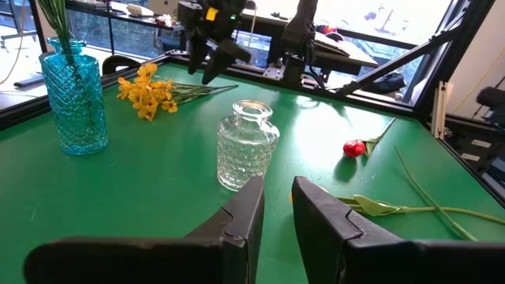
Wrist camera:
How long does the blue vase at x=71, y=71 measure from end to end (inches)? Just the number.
5.2
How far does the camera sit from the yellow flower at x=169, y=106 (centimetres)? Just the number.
49.2
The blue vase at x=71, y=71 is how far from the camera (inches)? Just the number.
11.1
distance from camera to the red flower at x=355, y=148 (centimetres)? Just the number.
43.6
